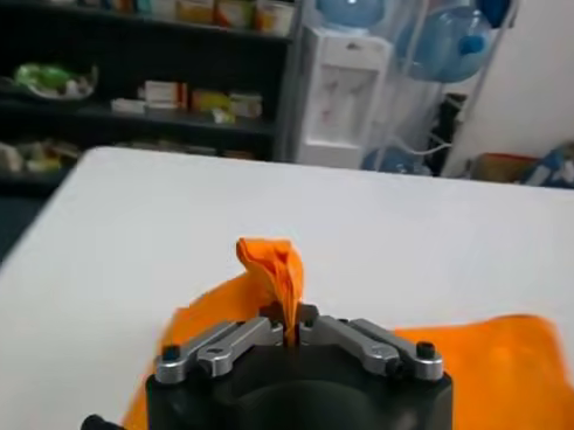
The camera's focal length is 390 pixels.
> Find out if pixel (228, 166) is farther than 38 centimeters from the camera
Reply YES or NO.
YES.
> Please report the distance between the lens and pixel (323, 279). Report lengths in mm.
427 millimeters.
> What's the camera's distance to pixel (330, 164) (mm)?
1716 millimeters.
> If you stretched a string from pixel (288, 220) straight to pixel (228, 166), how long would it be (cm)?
16.6 centimeters.
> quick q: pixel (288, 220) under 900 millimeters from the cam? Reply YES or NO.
YES.
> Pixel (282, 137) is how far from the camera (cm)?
183.5 centimeters.
